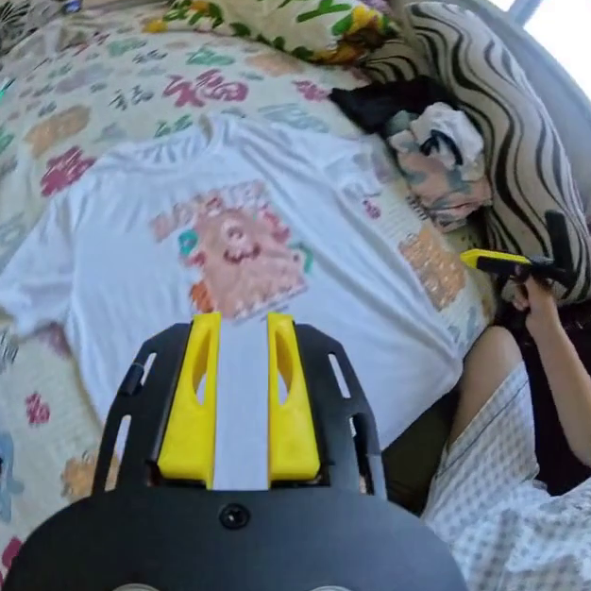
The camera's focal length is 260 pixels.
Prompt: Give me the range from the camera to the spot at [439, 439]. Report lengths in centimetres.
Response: 43.7

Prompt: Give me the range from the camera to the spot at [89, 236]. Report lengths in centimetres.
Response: 32.2

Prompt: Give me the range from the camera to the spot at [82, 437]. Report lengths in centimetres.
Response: 24.4

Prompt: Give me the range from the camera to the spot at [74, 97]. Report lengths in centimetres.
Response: 40.6

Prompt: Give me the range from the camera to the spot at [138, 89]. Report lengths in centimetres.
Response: 45.6

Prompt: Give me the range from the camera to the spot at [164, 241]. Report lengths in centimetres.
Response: 35.8

